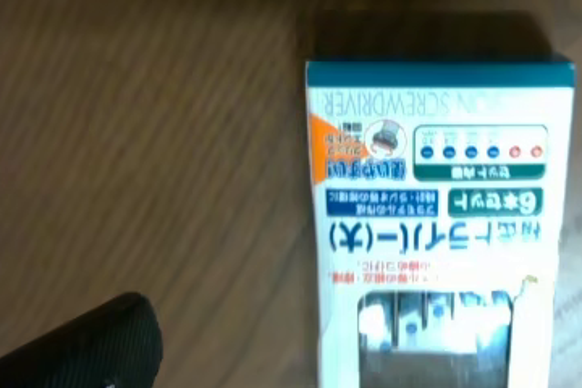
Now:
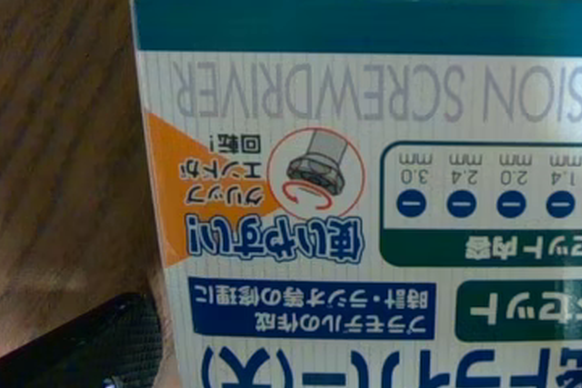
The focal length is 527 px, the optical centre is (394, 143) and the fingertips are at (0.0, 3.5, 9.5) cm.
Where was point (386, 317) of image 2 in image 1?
[416, 206]
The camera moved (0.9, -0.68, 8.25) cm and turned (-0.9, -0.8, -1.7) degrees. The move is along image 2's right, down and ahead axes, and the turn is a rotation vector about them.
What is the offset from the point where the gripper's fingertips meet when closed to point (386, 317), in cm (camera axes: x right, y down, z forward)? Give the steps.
Same point in image 1: (416, 206)
Lens distortion: small
Without the rotation = (416, 206) rotated by (0.9, 0.8, 1.7) degrees = (422, 198)
Shift in y = 198 - 317 = -119 px
Pixels from centre = 198 - 143 = 55 px
Depth = (focal length × move down - pixels from centre × move ahead) / shift = (527 × (-0.68) - 55 × 8.25) / (-119) = (-358.36 - 453.75) / (-119) = -812.11 / (-119) = 6.8 cm
Right of the camera = (x - centre x) × depth / focal length = (386 - 394) × 6.8 / 527 = -0.1 cm
Down from the camera = (y - centre y) × depth / focal length = (317 - 143) × 6.8 / 527 = 2.2 cm
From the fingertips = (right, down, depth) - fingertips = (-0.1, 2.2, 6.8) - (0.0, 3.5, 9.5) = (-0.1, -1.3, -2.7) cm
Would closing now pinch that exact spot? no
